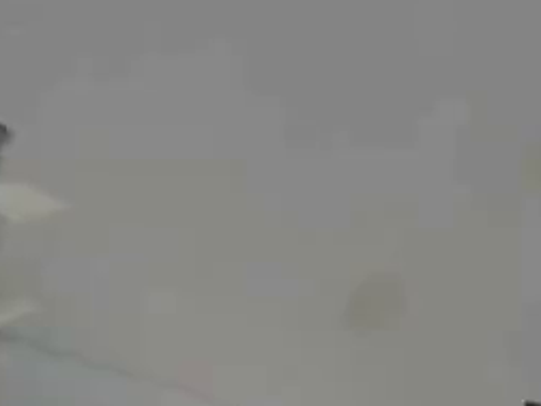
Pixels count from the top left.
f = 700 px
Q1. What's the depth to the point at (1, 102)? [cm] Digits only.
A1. 70.6

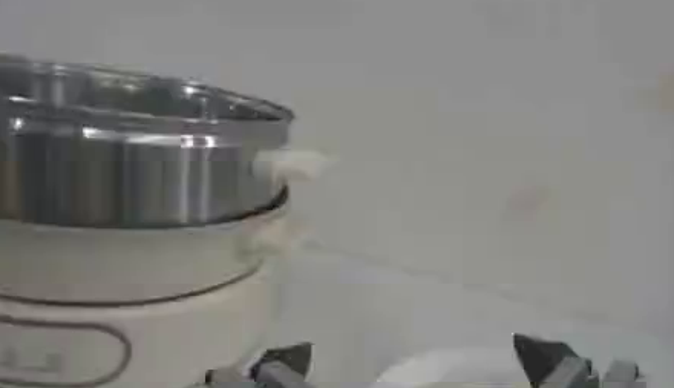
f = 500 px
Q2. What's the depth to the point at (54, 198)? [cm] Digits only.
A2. 32.1

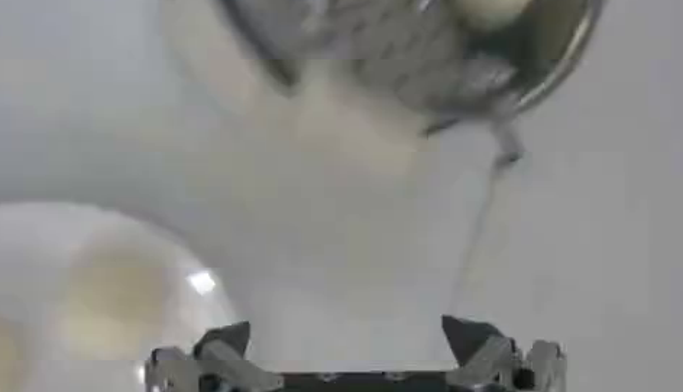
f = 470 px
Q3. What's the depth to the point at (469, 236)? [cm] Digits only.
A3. 57.1

